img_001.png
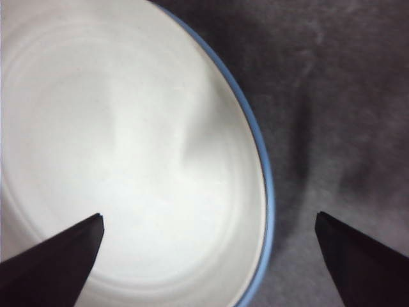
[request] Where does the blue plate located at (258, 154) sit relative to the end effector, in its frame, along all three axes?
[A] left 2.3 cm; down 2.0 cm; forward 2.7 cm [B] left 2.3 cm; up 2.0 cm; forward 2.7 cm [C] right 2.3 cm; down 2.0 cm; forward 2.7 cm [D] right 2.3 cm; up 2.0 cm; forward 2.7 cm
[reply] D
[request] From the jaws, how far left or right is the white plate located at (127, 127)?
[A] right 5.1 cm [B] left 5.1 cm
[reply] B
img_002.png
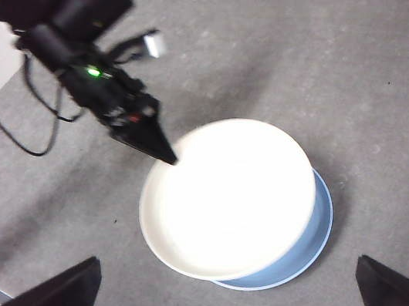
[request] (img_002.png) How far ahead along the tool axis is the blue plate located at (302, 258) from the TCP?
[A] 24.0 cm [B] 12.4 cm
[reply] A
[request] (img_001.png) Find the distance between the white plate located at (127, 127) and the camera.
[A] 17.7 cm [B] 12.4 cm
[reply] A
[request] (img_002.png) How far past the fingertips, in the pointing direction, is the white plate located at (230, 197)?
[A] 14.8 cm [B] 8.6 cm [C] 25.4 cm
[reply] C
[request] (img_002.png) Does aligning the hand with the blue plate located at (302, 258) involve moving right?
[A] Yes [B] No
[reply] A
